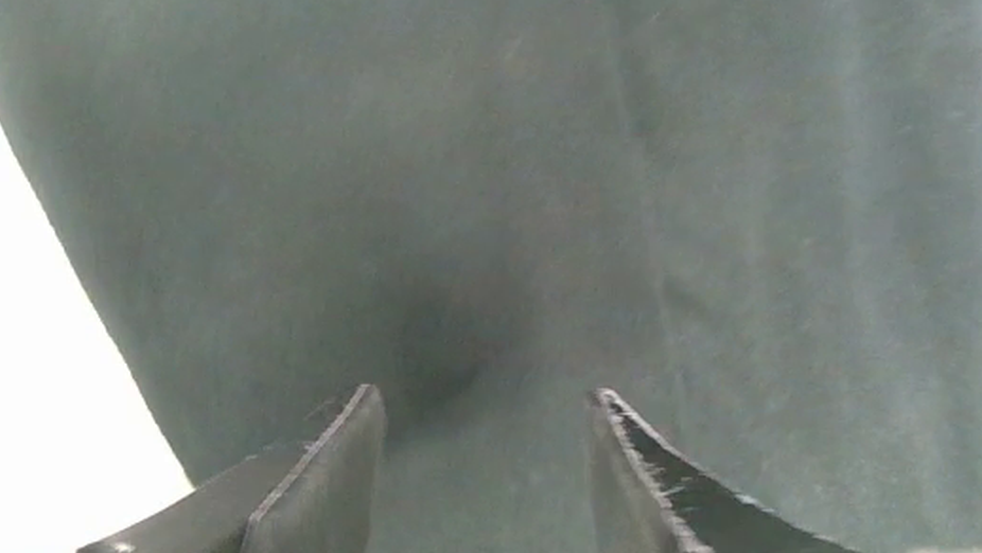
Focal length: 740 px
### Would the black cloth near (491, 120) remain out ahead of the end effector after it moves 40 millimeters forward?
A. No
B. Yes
B. Yes

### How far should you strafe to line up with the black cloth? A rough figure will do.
Right 2 millimeters.

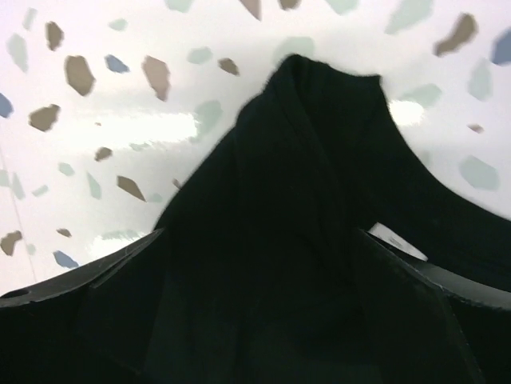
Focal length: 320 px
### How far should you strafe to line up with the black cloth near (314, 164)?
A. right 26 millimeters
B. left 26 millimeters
A. right 26 millimeters

